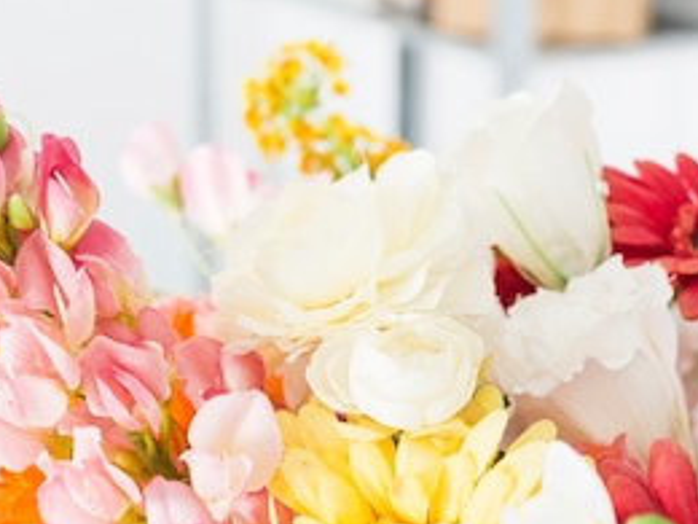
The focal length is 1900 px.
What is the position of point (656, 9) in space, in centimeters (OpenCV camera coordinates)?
(27, -22, 167)

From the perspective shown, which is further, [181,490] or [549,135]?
[549,135]

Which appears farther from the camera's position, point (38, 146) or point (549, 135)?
point (549, 135)

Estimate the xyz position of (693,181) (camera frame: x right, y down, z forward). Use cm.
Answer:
(8, -2, 45)

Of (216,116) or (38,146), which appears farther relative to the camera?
(216,116)

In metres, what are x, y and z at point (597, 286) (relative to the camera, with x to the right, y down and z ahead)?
(0.05, 0.00, 0.39)

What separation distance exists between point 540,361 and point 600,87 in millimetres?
1245

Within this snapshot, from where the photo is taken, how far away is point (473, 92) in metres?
1.92

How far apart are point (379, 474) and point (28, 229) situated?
79mm

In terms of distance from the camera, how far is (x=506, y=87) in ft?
5.20

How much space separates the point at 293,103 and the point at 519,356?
16 centimetres

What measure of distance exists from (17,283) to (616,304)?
0.12 metres

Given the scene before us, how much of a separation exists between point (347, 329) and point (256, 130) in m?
0.15

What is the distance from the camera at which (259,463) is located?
1.15 ft

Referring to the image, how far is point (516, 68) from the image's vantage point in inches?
62.0

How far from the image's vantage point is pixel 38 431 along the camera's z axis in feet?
1.18

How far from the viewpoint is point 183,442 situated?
14.6 inches

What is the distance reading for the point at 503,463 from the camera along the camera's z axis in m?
0.34

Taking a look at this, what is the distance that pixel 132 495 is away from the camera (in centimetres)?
35

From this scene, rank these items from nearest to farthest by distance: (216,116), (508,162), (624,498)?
(624,498)
(508,162)
(216,116)

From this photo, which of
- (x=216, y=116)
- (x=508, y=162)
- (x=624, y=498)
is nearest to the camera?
(x=624, y=498)

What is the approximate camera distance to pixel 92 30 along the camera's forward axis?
2.53m

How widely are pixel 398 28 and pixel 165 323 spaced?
55.8 inches
